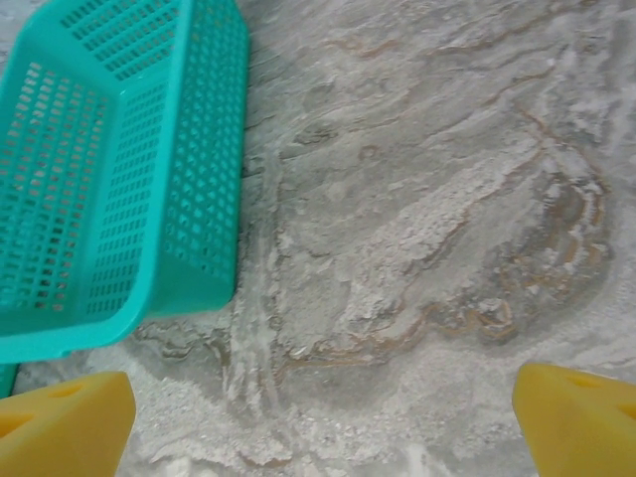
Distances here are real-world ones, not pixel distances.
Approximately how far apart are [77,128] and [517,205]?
436mm

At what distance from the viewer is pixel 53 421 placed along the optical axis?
2.69 inches

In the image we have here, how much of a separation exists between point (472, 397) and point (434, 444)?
32 mm

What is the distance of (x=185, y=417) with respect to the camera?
0.915ft

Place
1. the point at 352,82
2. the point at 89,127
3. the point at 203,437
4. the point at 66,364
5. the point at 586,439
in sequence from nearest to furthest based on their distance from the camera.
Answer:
1. the point at 586,439
2. the point at 203,437
3. the point at 352,82
4. the point at 66,364
5. the point at 89,127

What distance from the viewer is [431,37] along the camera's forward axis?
28.3cm

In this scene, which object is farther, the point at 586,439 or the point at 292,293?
the point at 292,293

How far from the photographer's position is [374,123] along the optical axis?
0.927 feet

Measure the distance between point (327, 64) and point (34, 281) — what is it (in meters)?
0.326

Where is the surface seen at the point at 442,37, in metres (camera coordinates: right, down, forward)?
(0.089, -0.146, 0.278)

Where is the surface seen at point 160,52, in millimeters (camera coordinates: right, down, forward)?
(-172, -203, 418)

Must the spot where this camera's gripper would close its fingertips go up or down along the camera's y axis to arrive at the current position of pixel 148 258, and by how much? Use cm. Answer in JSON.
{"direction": "up", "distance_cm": 2.6}

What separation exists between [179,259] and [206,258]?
3.0 cm

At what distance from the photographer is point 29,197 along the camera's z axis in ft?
1.200

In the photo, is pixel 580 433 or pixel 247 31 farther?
pixel 247 31

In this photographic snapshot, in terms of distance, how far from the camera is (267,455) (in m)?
0.241

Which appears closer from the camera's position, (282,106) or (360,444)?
(360,444)

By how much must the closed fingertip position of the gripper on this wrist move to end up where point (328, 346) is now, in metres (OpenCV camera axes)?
(0.005, 0.032, 0.152)

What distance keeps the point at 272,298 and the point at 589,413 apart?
0.730 ft

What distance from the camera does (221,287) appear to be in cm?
27.3

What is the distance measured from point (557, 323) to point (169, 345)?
269 millimetres

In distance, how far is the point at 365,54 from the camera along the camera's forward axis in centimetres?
30.8

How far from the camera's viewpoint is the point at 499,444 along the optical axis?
187mm

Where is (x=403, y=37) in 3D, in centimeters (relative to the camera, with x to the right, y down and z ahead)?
(6.5, -15.4, 29.5)

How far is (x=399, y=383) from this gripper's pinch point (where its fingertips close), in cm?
14.0

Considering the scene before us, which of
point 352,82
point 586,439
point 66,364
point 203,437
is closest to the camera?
point 586,439

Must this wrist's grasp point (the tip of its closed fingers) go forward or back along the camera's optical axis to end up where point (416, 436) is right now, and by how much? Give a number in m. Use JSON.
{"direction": "forward", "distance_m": 0.112}
